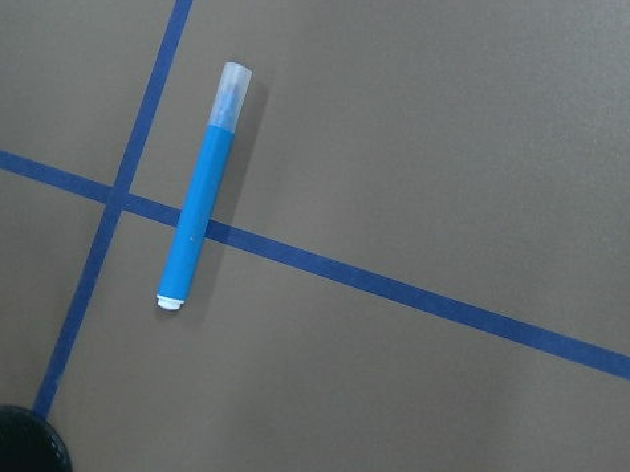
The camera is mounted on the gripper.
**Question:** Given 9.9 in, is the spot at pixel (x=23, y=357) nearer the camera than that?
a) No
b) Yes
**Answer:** a) No

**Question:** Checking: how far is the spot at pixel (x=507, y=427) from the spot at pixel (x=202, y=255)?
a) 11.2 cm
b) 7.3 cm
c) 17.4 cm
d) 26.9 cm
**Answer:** c) 17.4 cm

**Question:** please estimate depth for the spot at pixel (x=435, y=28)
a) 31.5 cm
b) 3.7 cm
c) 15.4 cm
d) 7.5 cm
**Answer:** a) 31.5 cm

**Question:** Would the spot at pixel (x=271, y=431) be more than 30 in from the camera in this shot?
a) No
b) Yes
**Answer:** a) No

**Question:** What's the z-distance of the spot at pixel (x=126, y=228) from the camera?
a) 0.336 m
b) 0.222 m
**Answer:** a) 0.336 m

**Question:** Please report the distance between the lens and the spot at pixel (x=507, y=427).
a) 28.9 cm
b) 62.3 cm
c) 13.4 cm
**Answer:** a) 28.9 cm

